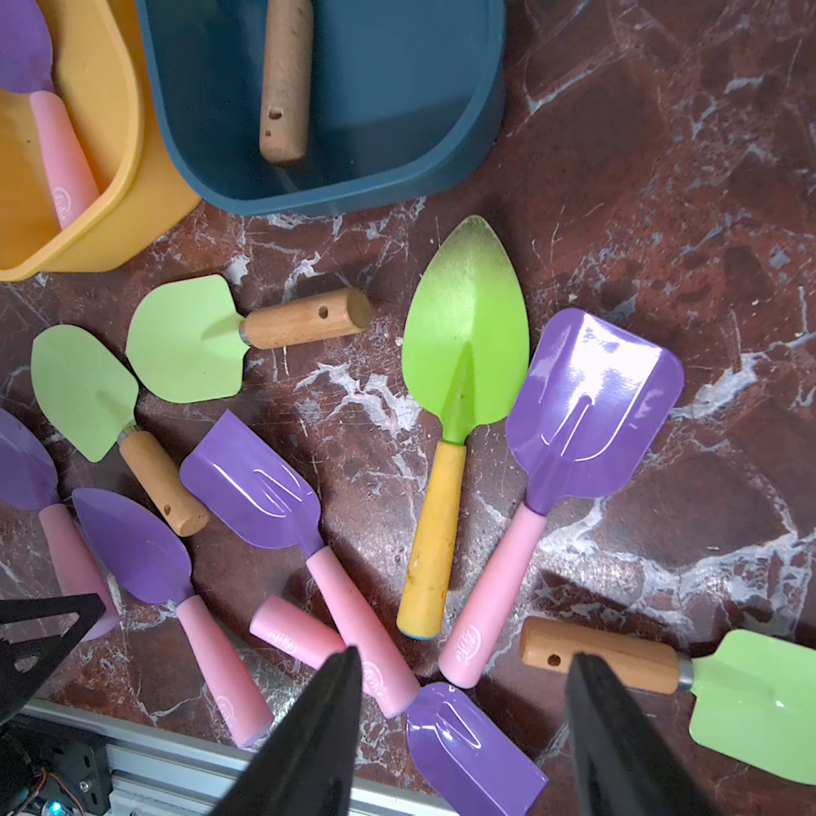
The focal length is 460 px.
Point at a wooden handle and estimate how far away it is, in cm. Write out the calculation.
Position in the image: (646, 664)
Endpoints: (520, 638), (679, 672)
Size in pixels = sqrt((679 - 520)^2 + (672 - 638)^2) = 163 px
Actual size ≈ 8.3 cm
Depth = focal length * actual size / size in pixels = 460 * 8.3 / 163 = 23.4 cm
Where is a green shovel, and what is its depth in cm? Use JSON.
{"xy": [795, 712], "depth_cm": 23.7}
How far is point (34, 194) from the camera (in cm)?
31.0
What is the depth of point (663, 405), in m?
0.212
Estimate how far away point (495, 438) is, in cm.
26.4
